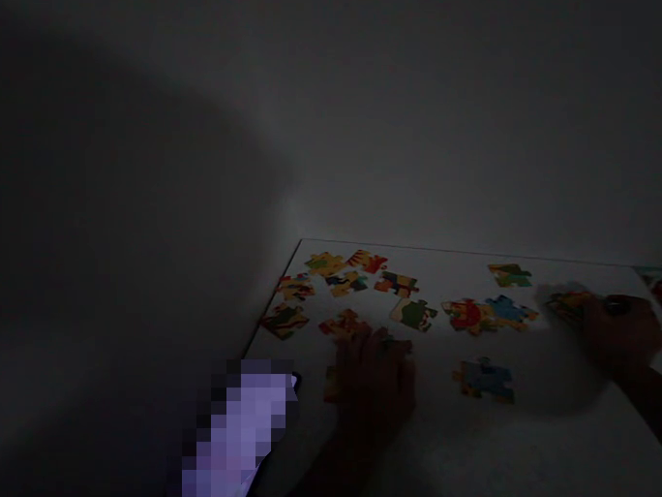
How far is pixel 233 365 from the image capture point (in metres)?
0.424

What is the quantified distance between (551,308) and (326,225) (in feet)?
1.242

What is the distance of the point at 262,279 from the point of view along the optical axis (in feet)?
1.522

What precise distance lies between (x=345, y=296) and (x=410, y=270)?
131mm

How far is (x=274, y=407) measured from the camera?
39.9 centimetres

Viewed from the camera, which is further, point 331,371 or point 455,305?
point 455,305

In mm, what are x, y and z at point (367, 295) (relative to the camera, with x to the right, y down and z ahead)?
(58, 98, 474)

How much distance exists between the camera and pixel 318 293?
48.3cm

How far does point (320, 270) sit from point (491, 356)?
11.78 inches

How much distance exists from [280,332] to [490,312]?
31.1cm

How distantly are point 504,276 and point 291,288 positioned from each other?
355 millimetres

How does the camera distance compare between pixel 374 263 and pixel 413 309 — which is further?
pixel 374 263

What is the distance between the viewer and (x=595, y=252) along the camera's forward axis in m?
0.523

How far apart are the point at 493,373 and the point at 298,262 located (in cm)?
36.2

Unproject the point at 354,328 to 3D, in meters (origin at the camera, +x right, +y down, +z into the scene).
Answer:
(0.033, 0.152, 0.427)

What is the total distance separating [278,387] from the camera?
0.399m

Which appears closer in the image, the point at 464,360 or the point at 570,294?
the point at 464,360

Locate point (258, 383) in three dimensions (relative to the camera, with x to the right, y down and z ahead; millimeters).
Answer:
(-99, 245, 409)

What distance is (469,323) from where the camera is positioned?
426 mm

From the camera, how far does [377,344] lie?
364 millimetres

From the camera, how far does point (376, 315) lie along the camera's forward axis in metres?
0.442
